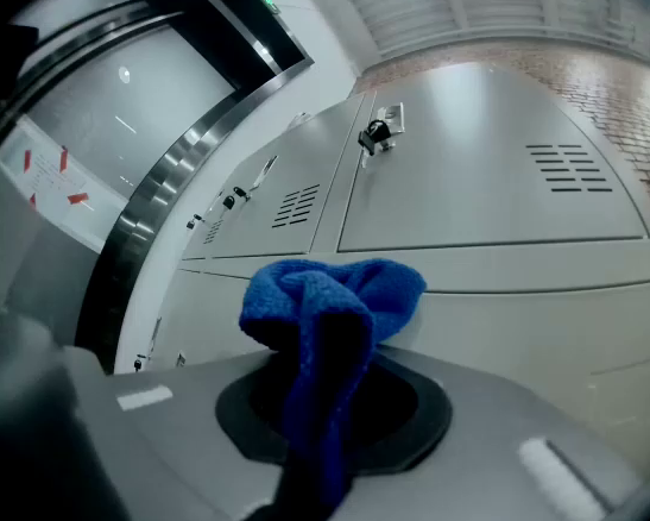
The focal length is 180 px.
**I need to know: is the spot at pixel [417, 232] over 24 cm from the camera? Return a boolean.**
False

**how much further back is the spot at pixel [180, 278] compared to the spot at pixel [442, 289]
Tell me briefly.**
By about 32.7 cm.

**What distance is the spot at pixel [235, 158] from the camera at? Tell me briefly.**
Estimated at 71.0 cm.

**Less than 10 cm from the camera: is that where the spot at pixel [218, 292] is? Return a boolean.**
False

**The spot at pixel [322, 163] is how far from the camera? Answer in a sentence.**
The camera is 24.9 cm from the spot at pixel [322, 163].

**Estimate, in the real 3D scene, the distance from the spot at pixel [442, 289] to the spot at pixel [235, 158]. Tell me briefly.**
91.6 cm

